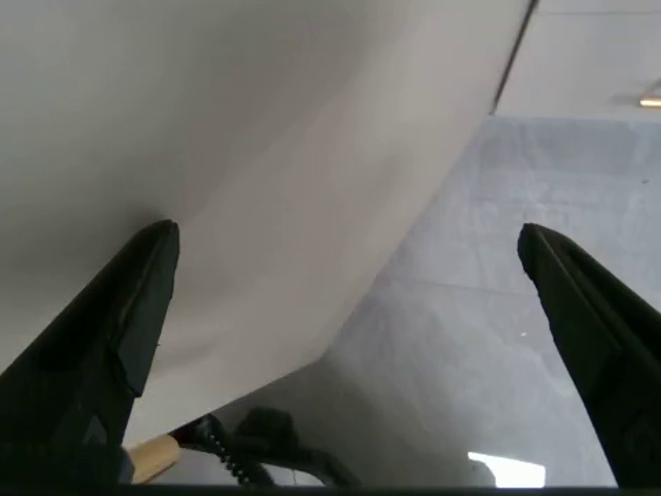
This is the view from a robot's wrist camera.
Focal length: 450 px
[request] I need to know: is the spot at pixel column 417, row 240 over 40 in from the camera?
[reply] No
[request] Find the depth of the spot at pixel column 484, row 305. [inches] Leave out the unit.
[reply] 26.9
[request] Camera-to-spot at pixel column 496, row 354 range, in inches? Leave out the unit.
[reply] 26.4
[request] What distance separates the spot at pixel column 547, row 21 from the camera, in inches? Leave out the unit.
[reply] 15.9
